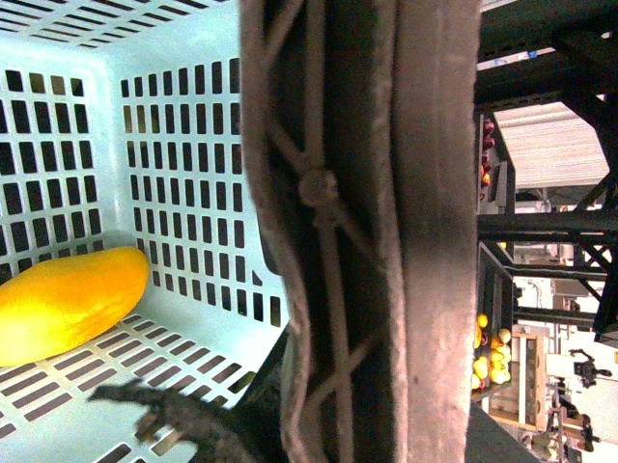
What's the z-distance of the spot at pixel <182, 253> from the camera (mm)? Somewhere near 311mm.
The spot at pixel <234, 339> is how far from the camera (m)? It's 0.297m away.
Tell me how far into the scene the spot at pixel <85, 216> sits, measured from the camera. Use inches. The spot at pixel <85, 216> sits about 12.0in away.
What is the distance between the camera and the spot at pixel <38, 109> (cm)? About 26.4cm from the camera.
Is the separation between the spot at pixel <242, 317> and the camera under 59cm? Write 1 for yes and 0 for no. 1
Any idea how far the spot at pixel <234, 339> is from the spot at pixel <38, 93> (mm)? Around 222mm, point to point.
